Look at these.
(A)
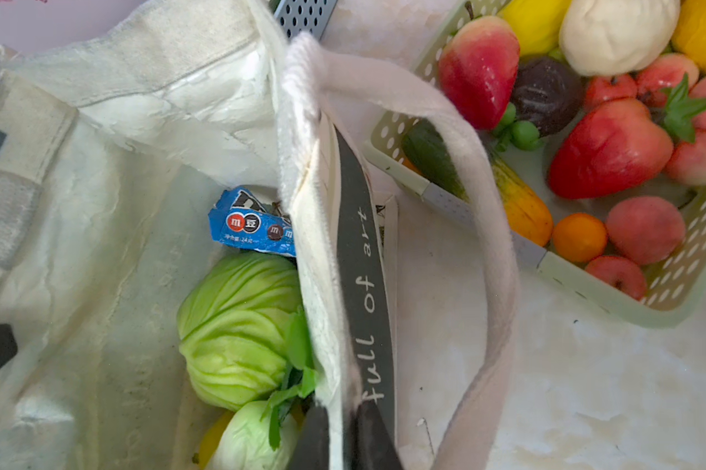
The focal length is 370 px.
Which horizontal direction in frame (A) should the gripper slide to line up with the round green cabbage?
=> Left.
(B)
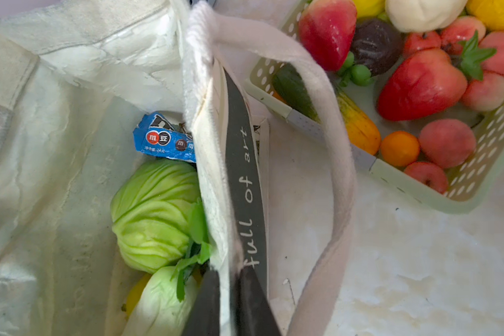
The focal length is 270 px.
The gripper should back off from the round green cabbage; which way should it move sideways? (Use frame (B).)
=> Right.
